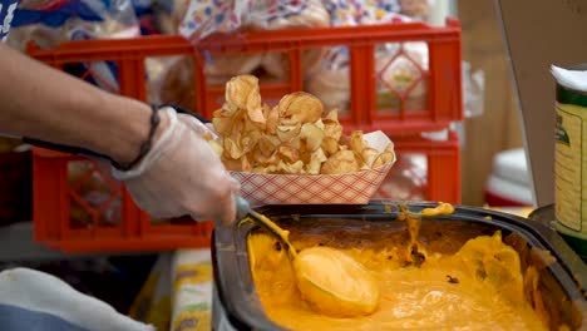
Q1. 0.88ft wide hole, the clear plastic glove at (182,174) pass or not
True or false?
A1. true

